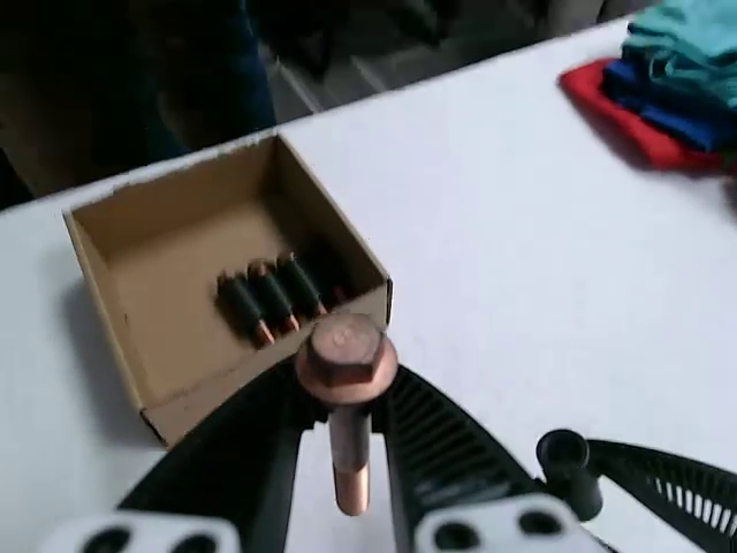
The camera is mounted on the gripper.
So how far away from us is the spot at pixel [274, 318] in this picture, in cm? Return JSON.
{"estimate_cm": 33.2}

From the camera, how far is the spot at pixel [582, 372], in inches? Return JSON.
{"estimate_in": 12.8}

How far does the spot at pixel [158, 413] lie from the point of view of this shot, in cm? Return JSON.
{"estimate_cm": 26.4}

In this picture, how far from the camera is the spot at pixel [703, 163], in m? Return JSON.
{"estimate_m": 0.419}

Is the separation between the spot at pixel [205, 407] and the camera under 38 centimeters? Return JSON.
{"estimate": true}

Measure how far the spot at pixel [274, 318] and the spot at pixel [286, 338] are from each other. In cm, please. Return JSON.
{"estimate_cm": 5.4}

